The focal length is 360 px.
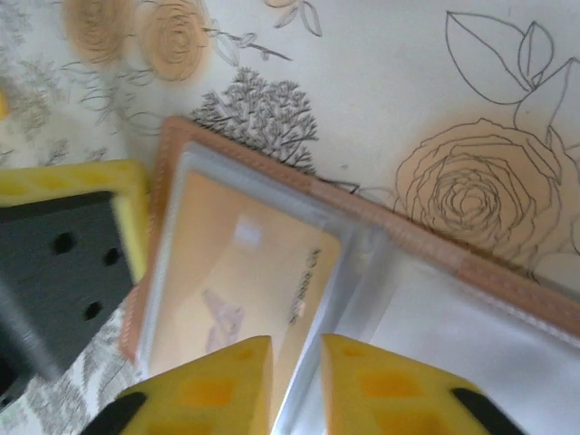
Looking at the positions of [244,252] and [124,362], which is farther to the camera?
[124,362]

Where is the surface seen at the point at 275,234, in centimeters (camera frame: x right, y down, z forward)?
(-0.5, 0.5, 11.2)

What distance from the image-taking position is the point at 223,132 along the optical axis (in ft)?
0.378

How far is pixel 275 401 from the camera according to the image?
124 millimetres

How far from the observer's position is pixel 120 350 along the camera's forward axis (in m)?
0.162

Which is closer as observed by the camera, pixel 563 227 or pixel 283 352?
pixel 563 227

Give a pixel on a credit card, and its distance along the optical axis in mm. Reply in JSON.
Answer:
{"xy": [236, 272], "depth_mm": 122}

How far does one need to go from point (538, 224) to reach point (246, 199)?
80 millimetres

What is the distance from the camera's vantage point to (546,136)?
0.077 m

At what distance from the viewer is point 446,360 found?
92 mm

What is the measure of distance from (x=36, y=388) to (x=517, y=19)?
0.916 ft

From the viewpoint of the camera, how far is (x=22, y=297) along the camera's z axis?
82mm

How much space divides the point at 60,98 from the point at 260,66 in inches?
4.01

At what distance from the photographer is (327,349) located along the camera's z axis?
3.18 inches

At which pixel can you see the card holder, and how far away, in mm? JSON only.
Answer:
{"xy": [398, 230], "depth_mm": 93}

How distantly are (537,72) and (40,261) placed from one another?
0.394ft

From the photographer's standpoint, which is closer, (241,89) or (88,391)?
(241,89)

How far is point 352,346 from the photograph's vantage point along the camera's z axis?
0.082 meters

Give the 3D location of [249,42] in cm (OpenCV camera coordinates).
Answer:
(-1.3, -5.2, 10.5)
